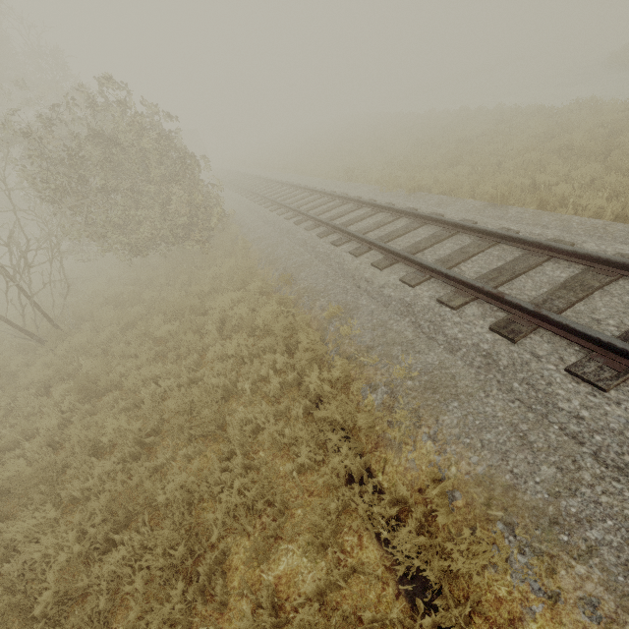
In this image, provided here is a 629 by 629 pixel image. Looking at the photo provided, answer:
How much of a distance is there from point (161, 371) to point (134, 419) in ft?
3.72

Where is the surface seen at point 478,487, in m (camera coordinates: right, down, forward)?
(1.56, 1.65, 2.99)

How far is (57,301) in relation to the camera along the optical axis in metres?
12.2

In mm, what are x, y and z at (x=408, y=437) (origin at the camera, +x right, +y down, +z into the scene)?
(1103, 1449, 3695)

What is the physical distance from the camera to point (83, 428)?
5664mm

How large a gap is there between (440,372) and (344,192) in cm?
986

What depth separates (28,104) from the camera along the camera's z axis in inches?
483

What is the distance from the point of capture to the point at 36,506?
4.45 meters

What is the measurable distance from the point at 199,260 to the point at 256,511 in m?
9.24

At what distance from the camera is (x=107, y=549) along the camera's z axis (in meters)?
3.86

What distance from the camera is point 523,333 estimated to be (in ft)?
12.9

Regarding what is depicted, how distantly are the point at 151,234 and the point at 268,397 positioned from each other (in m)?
7.71

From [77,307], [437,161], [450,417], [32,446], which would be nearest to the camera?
[450,417]

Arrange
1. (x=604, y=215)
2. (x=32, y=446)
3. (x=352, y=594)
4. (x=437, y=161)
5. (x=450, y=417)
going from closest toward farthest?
(x=352, y=594), (x=450, y=417), (x=32, y=446), (x=604, y=215), (x=437, y=161)

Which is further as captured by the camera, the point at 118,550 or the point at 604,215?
the point at 604,215

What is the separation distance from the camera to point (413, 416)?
379 centimetres

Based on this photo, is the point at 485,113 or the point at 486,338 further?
the point at 485,113

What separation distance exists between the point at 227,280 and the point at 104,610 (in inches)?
288

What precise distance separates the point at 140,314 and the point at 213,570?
7606 millimetres

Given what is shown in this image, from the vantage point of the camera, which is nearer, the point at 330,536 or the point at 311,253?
the point at 330,536

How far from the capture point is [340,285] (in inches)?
263

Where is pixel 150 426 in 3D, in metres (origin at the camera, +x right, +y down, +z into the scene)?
(-2.75, 1.87, 5.28)
